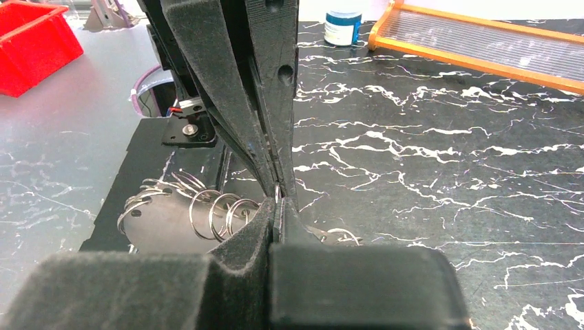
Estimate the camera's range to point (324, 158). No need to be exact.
36 cm
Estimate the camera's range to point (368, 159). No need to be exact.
36 cm
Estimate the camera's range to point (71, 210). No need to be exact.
32 cm
